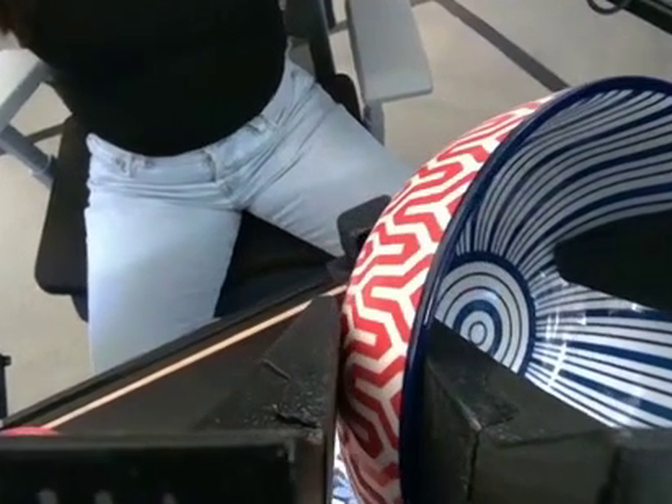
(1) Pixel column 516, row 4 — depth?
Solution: 200.7 cm
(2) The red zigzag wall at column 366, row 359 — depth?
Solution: 8.9 cm
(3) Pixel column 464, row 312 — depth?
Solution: 14.4 cm
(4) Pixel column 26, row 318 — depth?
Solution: 149.7 cm
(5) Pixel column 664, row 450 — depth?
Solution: 3.6 cm
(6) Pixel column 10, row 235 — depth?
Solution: 172.2 cm
